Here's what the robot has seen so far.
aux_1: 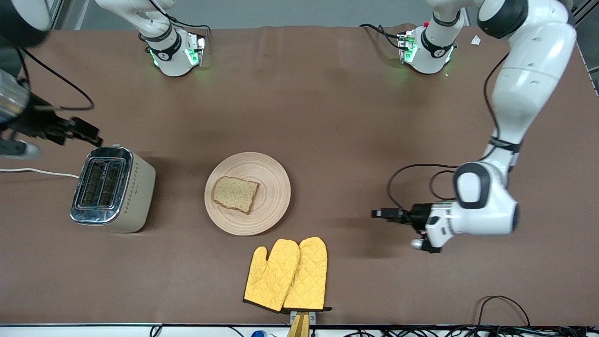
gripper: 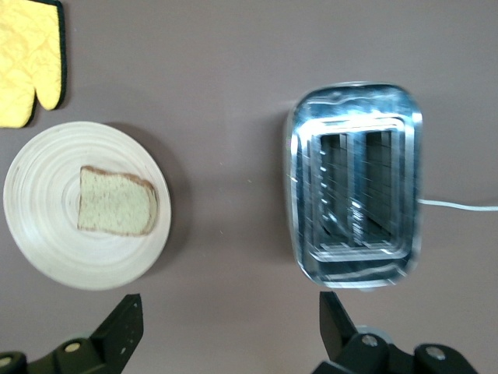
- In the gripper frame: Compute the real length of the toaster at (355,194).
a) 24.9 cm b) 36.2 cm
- a
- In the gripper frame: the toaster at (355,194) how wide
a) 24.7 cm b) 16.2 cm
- b
